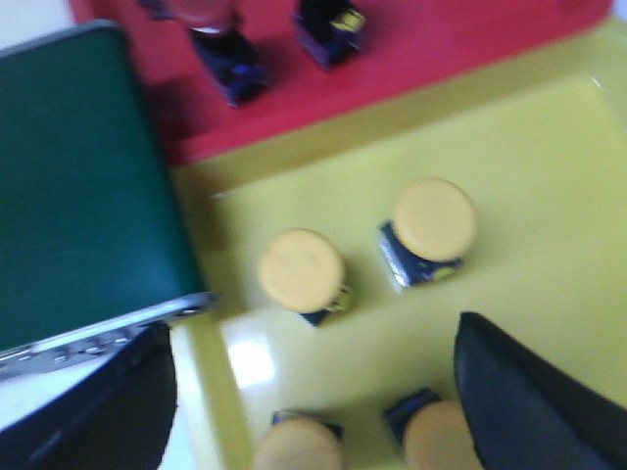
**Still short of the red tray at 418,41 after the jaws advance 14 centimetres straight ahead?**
Yes

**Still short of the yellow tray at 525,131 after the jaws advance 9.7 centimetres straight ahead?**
Yes

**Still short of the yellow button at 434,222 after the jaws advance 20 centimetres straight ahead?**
No

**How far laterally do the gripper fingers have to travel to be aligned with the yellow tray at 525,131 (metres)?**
0.134 metres to the right

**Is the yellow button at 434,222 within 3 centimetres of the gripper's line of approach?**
No

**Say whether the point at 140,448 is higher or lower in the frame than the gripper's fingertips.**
Lower

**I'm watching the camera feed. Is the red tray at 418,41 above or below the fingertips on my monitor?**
Above

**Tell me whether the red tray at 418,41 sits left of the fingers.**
No

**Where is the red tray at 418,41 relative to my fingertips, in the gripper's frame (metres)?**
0.068 metres to the right, 0.071 metres up and 0.253 metres forward

